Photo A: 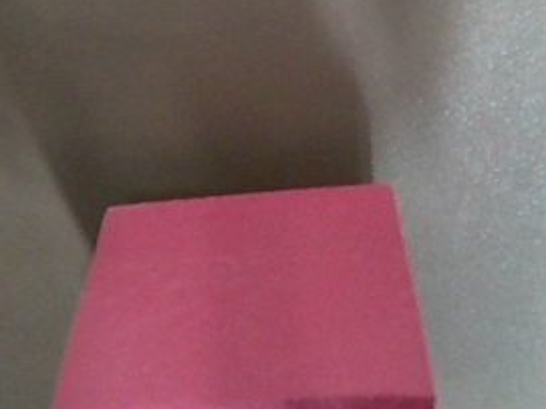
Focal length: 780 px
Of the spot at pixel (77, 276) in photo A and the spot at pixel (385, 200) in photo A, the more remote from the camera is the spot at pixel (77, 276) in photo A.
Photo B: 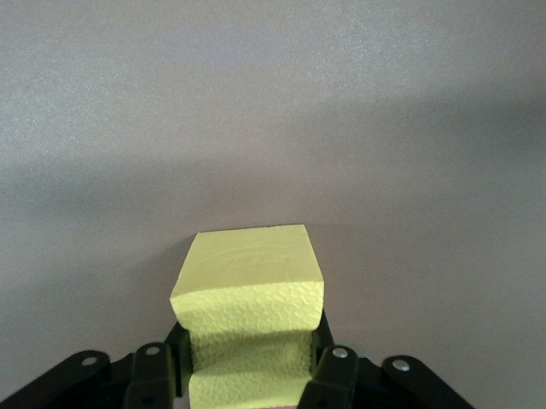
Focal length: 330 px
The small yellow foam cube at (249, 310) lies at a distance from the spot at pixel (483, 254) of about 149 mm.
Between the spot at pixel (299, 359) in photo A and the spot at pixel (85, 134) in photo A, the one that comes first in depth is the spot at pixel (299, 359) in photo A.
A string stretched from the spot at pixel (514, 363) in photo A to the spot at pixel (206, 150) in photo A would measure 101 mm.
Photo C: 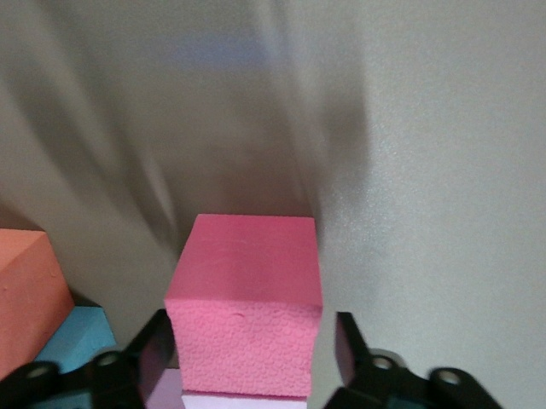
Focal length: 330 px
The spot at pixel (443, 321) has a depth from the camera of 203 mm.
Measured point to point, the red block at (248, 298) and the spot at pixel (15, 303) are 131 mm apart.
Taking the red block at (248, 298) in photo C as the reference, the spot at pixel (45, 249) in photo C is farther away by 63 mm.
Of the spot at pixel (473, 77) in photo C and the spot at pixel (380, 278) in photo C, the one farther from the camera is the spot at pixel (380, 278) in photo C.
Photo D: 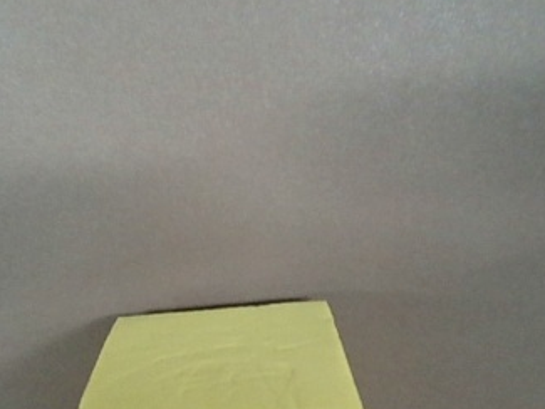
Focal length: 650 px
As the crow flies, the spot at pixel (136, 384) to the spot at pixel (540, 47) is 140 mm.
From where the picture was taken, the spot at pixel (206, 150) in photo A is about 178 mm away.
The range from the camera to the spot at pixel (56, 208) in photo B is 174 mm.
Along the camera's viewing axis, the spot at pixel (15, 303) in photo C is 166 mm out.
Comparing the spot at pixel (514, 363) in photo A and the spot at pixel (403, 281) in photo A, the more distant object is the spot at pixel (514, 363) in photo A.
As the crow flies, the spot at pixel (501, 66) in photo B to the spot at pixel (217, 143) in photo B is 150 mm.
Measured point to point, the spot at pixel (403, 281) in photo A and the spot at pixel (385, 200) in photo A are 24 mm apart.
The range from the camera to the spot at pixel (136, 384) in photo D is 142 mm.
